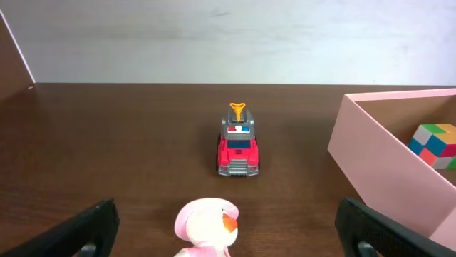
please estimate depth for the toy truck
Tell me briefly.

Close to 12.8 inches.

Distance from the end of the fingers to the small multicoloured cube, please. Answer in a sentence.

I estimate 15.4 inches.

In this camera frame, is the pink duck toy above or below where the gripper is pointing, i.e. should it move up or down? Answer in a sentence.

Move the hand down.

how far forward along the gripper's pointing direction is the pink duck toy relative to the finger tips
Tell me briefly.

Around 3.7 inches forward.

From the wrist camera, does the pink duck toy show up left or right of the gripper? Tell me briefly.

Going by the photo, left.

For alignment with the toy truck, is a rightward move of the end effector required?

yes

